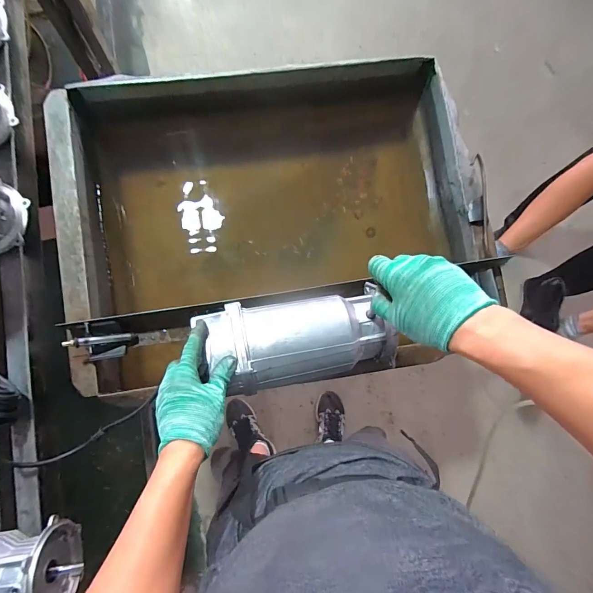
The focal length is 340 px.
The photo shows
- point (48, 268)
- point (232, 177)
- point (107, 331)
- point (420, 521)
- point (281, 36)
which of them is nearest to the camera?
point (420, 521)

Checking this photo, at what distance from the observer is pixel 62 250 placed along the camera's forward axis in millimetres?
602

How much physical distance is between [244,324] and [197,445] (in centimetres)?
17.4

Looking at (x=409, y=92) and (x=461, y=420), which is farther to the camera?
(x=461, y=420)

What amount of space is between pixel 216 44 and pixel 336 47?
55.5 cm

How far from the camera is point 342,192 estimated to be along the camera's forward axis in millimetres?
887

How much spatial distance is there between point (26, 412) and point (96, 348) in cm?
15.1

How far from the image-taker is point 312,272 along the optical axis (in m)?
0.850

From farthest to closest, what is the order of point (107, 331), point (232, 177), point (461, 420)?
1. point (461, 420)
2. point (232, 177)
3. point (107, 331)

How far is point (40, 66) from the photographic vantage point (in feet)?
5.157

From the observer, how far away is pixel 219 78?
0.757 m

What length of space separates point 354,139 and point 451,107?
21.5 centimetres

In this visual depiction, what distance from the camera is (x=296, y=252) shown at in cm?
83.6

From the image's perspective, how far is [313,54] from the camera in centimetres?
176.7

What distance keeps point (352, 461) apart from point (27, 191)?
0.714 m

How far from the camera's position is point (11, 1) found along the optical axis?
0.716 m

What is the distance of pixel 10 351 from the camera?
1.847ft

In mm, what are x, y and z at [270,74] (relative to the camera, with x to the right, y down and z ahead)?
(-53, -452, 782)

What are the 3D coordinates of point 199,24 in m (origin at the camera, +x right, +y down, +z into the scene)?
(-0.438, -1.207, 1.728)

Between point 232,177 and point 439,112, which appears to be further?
point 232,177

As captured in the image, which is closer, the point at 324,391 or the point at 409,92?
the point at 409,92

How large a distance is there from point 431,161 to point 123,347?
73.3 centimetres

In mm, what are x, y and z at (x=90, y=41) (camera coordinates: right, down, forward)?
(-629, -763, 1158)
